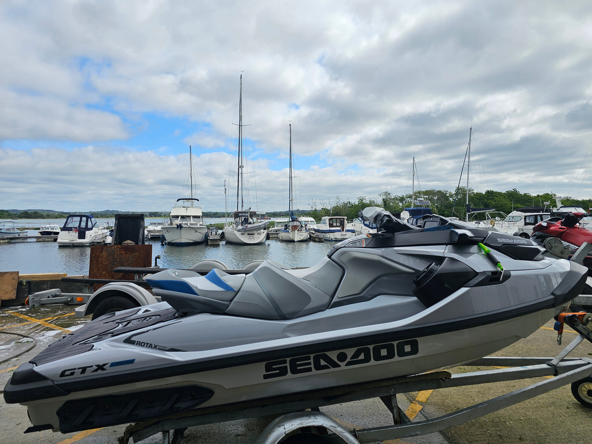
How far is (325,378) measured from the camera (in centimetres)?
170

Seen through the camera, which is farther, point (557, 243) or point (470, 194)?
point (470, 194)

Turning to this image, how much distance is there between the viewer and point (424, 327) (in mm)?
1687

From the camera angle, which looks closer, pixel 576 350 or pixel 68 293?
pixel 576 350

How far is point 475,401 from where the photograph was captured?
2.77 m

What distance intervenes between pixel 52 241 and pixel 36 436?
50674 millimetres

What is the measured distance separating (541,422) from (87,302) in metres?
4.35

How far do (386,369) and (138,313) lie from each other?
5.79 feet

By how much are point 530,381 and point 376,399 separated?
150cm

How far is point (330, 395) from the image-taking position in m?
1.80

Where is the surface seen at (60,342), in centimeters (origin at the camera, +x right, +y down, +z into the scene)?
(-144, 74, 197)

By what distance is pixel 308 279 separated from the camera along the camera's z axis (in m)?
2.08

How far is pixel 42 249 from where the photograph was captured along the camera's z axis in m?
33.6

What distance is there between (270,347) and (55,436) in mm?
2080

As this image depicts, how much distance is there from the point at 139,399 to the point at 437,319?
159 cm

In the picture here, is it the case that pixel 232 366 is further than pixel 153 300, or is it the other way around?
pixel 153 300

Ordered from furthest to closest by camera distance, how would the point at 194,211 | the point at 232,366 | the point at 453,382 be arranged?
the point at 194,211 > the point at 453,382 > the point at 232,366

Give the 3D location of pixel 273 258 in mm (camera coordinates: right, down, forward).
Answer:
(-1645, 2727, 23906)

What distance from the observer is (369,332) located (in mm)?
1656

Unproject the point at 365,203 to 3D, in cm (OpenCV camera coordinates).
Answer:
(795, -209, 3691)

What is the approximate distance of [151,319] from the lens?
201 cm

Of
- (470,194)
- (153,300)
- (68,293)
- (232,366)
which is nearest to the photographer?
(232,366)

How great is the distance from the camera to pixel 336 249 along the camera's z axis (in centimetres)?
222
